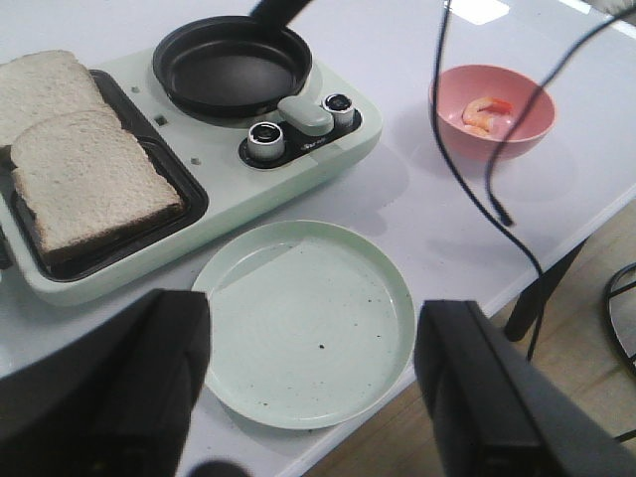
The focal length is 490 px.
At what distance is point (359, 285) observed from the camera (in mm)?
428

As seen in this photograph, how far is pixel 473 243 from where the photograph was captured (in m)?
0.47

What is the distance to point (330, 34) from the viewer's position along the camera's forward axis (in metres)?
0.70

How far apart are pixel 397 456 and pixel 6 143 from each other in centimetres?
97.7

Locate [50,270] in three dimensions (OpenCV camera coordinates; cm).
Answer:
(-19.8, 4.0, 36.2)

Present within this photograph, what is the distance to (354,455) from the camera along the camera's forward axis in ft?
3.46

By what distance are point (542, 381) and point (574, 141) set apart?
562mm

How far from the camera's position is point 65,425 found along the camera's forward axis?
6.9cm

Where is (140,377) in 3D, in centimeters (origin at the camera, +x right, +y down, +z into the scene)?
(-3.0, 2.7, 8.3)

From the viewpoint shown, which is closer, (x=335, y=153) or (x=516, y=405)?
(x=516, y=405)

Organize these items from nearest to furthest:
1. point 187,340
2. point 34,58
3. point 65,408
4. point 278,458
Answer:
point 65,408
point 187,340
point 278,458
point 34,58

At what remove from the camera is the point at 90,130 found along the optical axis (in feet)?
1.27

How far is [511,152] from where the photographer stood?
49.2cm

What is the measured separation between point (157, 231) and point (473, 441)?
352 millimetres

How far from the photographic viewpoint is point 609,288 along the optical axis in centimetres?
132.3

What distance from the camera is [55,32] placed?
668mm

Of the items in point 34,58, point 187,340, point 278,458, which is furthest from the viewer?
point 34,58

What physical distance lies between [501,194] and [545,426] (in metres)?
0.47

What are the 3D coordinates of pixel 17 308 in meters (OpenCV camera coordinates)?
(-0.249, 0.076, 0.406)

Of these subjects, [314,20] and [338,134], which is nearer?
[338,134]

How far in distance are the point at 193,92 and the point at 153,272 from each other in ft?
0.64

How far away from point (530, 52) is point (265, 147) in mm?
458
